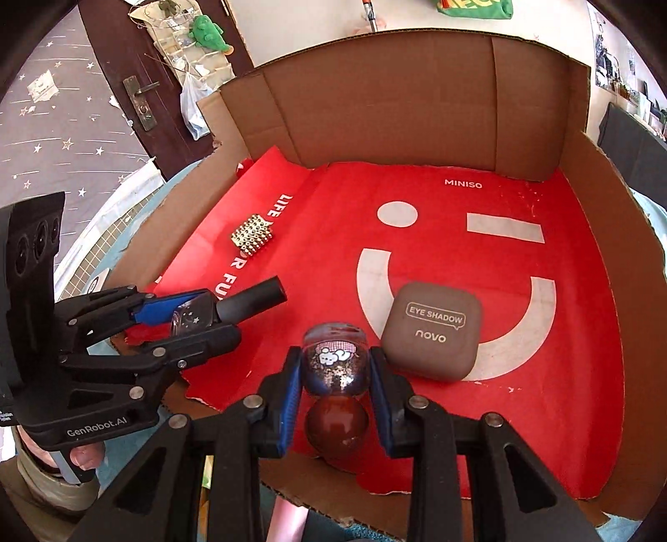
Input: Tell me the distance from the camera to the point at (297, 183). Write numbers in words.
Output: Twenty-six centimetres.
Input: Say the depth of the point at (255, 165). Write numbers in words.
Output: Twenty-four centimetres.
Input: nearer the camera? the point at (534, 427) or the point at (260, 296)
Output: The point at (534, 427).
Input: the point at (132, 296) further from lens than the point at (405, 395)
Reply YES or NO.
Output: YES.
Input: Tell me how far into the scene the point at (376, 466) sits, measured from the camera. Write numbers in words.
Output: Nine centimetres.
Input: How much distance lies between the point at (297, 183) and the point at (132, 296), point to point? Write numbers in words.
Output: Twenty centimetres.
